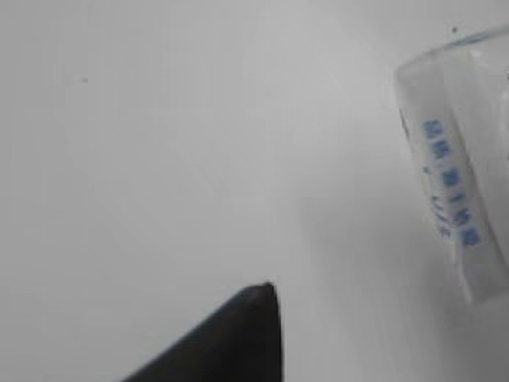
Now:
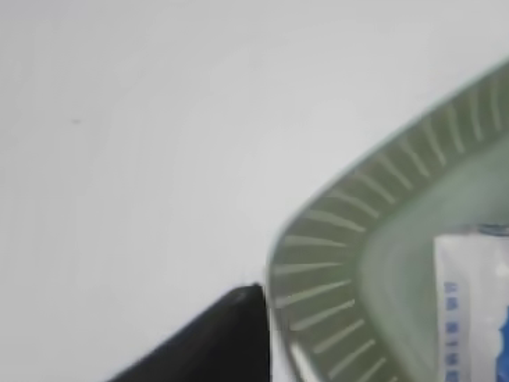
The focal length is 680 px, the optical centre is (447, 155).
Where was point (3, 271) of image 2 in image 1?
out of view
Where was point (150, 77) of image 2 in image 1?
out of view
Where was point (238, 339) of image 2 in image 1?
on the gripper
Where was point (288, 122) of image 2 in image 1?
out of view
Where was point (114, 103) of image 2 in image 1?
out of view
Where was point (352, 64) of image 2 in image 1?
out of view
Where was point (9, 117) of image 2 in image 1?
out of view
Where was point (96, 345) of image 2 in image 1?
out of view
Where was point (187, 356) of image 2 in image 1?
on the gripper
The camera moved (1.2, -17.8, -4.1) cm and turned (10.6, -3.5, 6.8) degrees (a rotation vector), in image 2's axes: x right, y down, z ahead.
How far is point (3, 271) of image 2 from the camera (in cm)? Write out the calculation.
Same point in image 1: out of view, so can't triangulate
Estimated depth ~ 33.0 cm
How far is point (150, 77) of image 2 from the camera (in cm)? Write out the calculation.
Same point in image 1: out of view, so can't triangulate
Estimated depth ~ 34.0 cm
